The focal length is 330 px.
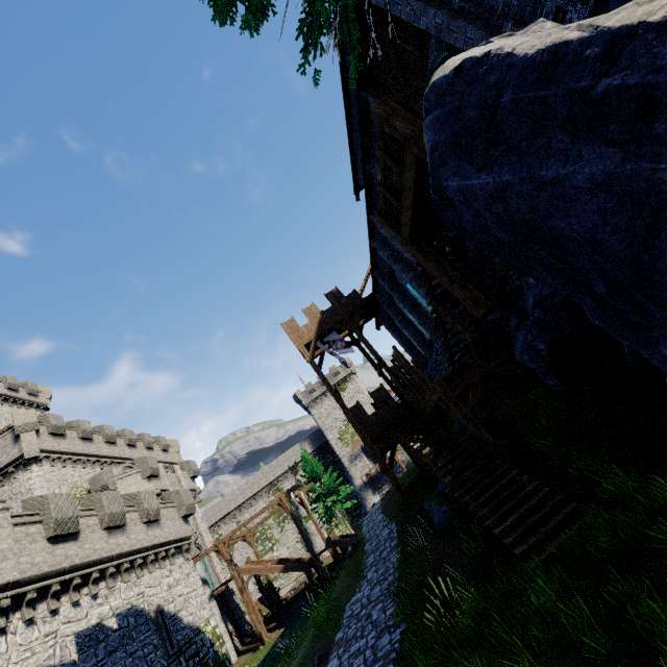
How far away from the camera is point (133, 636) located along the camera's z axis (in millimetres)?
15305

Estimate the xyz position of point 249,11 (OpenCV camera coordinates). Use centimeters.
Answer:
(-155, -594, 616)

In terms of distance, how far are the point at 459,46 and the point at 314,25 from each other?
384 centimetres

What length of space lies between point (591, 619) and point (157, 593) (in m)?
21.1

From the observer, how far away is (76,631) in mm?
13320

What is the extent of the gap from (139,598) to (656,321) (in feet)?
75.5

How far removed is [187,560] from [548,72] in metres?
27.7

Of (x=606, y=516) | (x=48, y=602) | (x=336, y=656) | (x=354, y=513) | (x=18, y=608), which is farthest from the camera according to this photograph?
(x=354, y=513)

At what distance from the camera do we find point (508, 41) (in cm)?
239

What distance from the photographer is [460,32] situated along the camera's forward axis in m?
7.36

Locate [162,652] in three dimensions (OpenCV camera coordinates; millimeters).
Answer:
(-8249, 15370, 16047)

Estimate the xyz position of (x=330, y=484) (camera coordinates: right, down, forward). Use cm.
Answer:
(-27, 1572, 3481)

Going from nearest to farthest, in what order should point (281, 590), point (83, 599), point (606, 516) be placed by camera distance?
point (606, 516) → point (83, 599) → point (281, 590)

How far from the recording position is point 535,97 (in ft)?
6.95

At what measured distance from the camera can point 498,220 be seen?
2.95m

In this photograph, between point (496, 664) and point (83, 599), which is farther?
point (83, 599)

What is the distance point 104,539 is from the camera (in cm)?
1645

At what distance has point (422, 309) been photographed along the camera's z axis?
19344 mm

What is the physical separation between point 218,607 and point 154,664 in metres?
14.9

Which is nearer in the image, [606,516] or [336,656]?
[606,516]

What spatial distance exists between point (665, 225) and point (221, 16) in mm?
7723

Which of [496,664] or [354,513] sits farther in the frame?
[354,513]

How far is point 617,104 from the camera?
1774 mm
